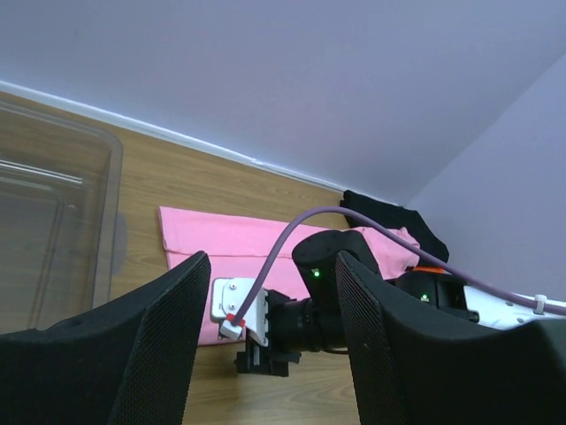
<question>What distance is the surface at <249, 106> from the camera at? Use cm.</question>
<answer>76.2 cm</answer>
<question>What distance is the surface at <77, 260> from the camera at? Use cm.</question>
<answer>45.6 cm</answer>
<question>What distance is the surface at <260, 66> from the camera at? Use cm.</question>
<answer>70.1 cm</answer>
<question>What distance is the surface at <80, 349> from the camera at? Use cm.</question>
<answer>5.6 cm</answer>
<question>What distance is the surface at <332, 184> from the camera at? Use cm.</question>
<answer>98.4 cm</answer>
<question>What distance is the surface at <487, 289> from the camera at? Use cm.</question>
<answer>33.4 cm</answer>
